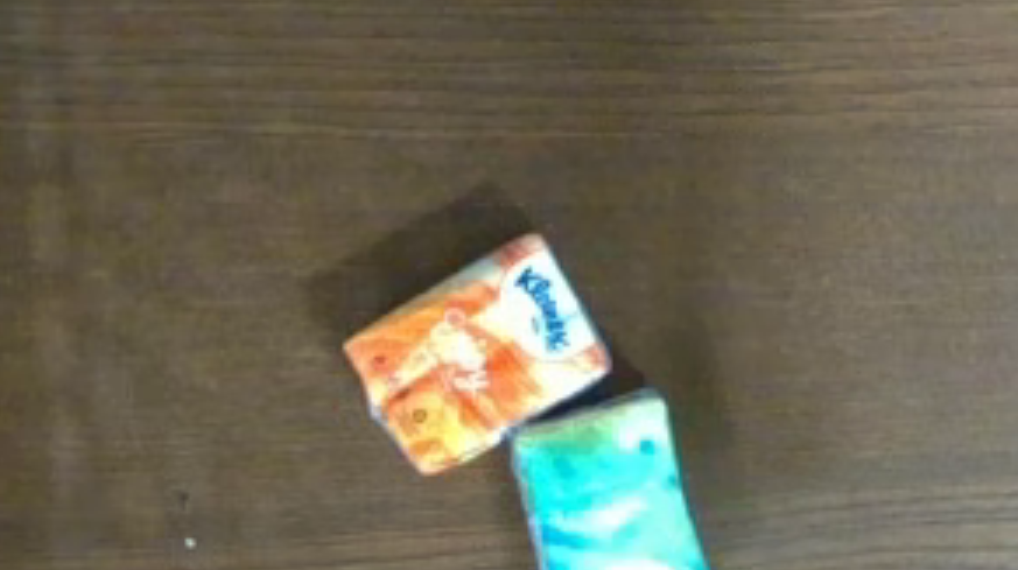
<question>Determine whether the orange pack is narrower than 0.9 in. Reply YES or NO.</question>
<answer>NO</answer>
<question>What would a ruler say the orange pack is, lengthwise? Answer in a sentence.</question>
<answer>Taking its longest dimension, the orange pack measures about 2.9 in.</answer>
